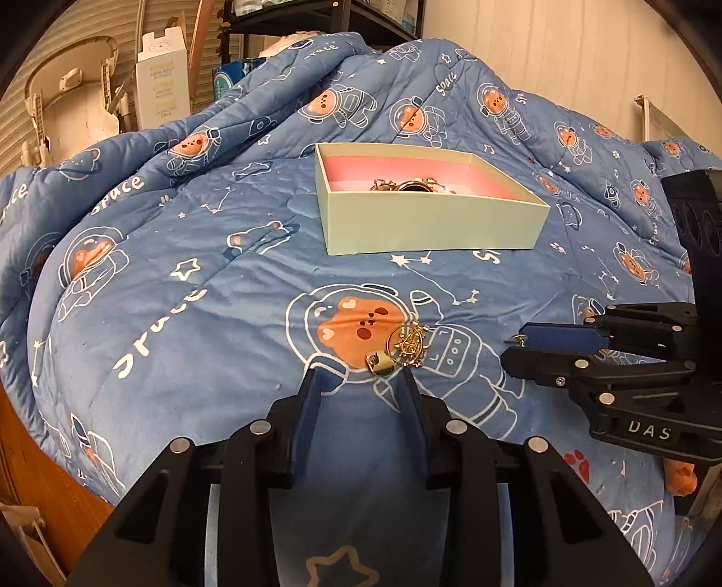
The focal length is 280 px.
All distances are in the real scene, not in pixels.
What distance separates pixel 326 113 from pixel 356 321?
343mm

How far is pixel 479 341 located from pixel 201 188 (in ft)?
1.020

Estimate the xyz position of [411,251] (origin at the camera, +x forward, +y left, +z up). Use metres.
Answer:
(0.205, -0.038, 0.040)

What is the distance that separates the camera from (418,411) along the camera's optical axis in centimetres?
8.7

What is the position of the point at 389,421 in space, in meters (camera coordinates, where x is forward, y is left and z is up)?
(0.106, -0.012, -0.048)

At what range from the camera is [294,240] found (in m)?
0.201

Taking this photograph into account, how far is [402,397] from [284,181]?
0.276 m

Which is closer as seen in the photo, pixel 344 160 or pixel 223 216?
pixel 223 216

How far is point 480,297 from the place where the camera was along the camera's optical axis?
171 millimetres

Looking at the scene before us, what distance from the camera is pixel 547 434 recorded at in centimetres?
10.0

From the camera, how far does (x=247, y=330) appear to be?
133 mm

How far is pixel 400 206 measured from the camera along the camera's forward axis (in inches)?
6.97

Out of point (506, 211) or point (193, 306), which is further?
point (506, 211)

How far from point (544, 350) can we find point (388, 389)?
0.081m

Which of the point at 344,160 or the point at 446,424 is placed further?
the point at 344,160

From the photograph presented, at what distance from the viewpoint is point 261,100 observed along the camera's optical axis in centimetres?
29.6

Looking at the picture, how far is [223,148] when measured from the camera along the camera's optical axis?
0.959 feet

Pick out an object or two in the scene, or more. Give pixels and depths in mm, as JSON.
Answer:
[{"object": "blue astronaut-bear quilt", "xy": [181, 293], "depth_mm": 145}, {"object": "pale green box", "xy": [433, 225], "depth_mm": 193}]
